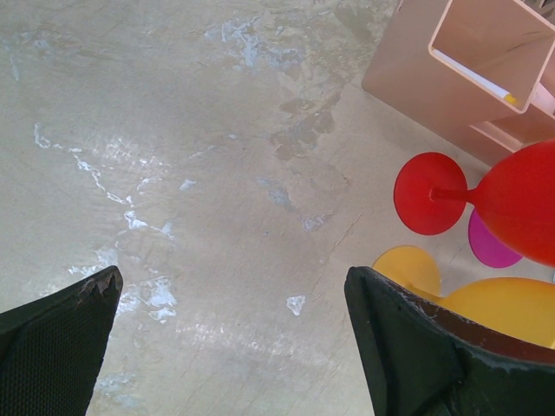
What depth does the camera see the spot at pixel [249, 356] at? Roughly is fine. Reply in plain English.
The camera sees the spot at pixel [249, 356] at a depth of 12 in.

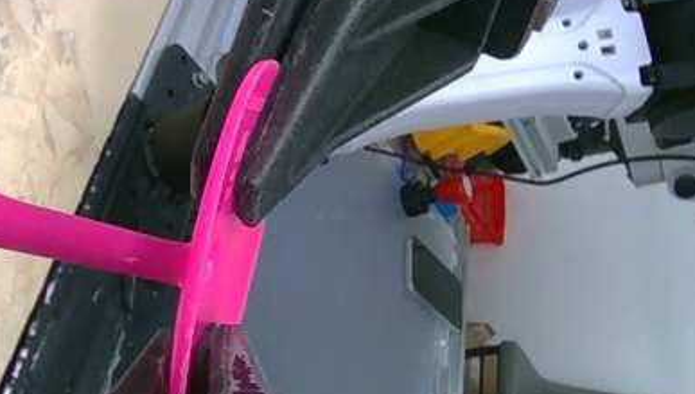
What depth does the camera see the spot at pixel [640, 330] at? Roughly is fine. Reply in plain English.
The camera sees the spot at pixel [640, 330] at a depth of 108 in.

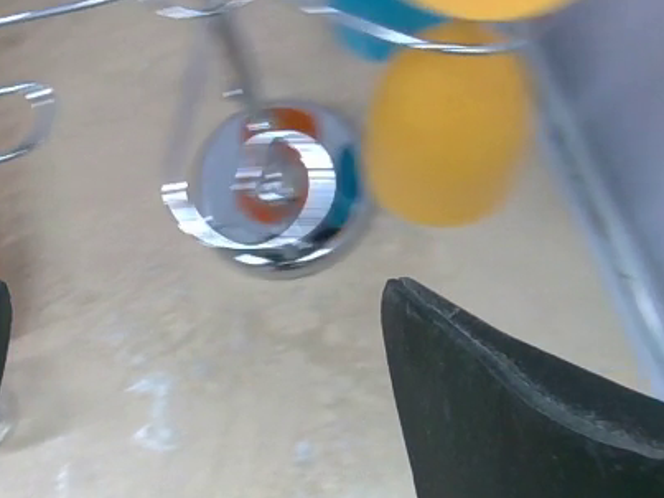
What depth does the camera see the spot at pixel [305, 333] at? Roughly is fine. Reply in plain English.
The camera sees the spot at pixel [305, 333] at a depth of 22 in.

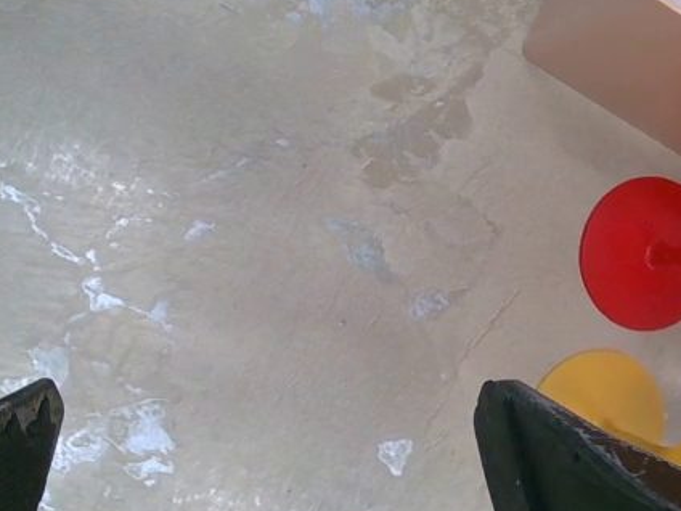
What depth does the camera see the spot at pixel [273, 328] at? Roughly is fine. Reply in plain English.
The camera sees the spot at pixel [273, 328] at a depth of 12 in.

